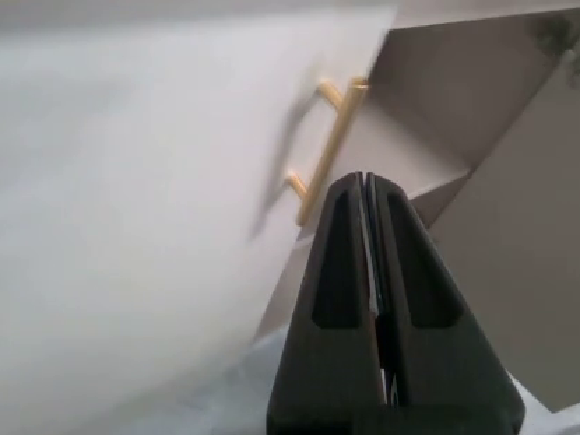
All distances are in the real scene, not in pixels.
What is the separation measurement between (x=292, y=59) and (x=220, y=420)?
71.7cm

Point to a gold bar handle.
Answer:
(334,148)

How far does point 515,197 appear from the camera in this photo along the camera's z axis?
0.671 meters

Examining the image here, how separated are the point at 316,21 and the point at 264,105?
0.179 ft

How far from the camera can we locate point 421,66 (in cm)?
73.4

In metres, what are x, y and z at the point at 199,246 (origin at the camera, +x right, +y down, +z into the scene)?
(-0.069, 0.022, 0.355)

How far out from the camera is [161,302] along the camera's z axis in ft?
1.309

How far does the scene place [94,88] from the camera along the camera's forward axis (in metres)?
0.181

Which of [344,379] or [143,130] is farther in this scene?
[143,130]

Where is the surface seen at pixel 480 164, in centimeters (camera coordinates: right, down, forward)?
(30.4, -8.5, 69.7)

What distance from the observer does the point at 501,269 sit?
2.449 ft

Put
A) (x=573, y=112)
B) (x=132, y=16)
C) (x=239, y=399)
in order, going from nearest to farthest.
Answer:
(x=132, y=16) → (x=573, y=112) → (x=239, y=399)

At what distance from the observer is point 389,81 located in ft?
2.650

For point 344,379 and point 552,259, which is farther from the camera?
point 552,259

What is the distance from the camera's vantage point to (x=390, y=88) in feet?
2.639

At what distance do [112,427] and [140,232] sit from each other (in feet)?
1.633

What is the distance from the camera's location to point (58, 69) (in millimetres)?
167

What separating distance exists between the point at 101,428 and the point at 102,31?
0.612 meters
